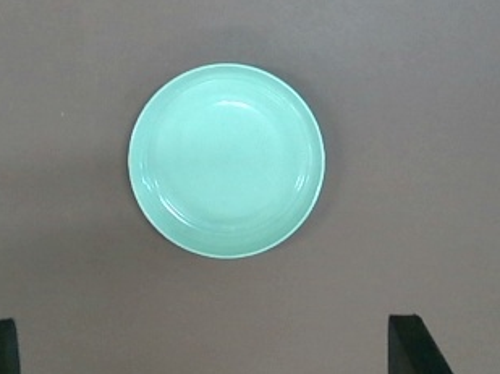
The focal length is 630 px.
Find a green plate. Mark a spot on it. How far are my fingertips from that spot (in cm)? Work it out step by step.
Where the fingertips would meet: pixel (203, 327), depth ≈ 16.4 cm
Green plate: pixel (225, 144), depth ≈ 65.2 cm
Ahead = object depth − fingertip depth = 65.2 − 16.4 = 48.8 cm
Right of the fingertips ≈ -0.9 cm
Down from the fingertips ≈ -1.3 cm
Total distance = √(ahead² + right² + down²) = √(48.8² + (-0.9)² + (-1.3)²) = 48.8 cm
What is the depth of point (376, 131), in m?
0.653
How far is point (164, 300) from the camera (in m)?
0.665
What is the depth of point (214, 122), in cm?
65.1
